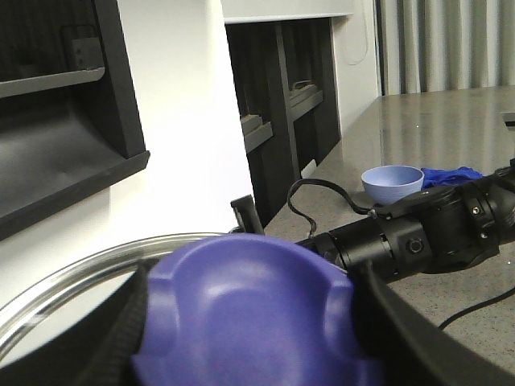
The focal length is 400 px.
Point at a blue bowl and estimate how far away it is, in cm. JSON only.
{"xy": [392, 181], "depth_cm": 103.5}
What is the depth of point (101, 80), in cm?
44.3
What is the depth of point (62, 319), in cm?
7.8
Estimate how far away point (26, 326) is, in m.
0.182
